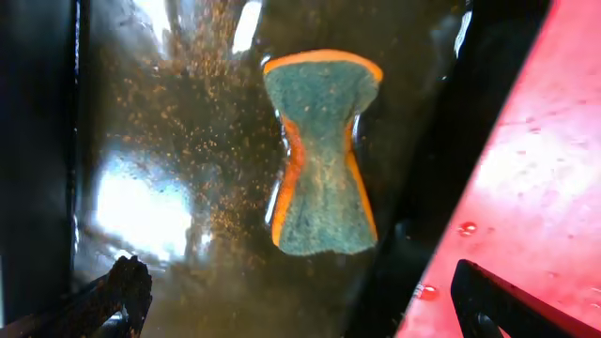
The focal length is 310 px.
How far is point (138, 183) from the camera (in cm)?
16.0
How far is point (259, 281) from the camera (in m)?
0.187
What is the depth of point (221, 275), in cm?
18.3
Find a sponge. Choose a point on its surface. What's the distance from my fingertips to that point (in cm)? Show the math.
Where the fingertips would meet: at (297, 277), depth: about 9.5 cm
Sponge: at (322, 154), depth: about 13.8 cm
Forward = object depth - fingertip depth = 13.8 - 9.5 = 4.3 cm
Right of the fingertips: about 1.1 cm
Down from the fingertips: about -4.1 cm
Distance = sqrt(forward^2 + right^2 + down^2) = sqrt(4.3^2 + 1.1^2 + (-4.1)^2) = 6.0 cm
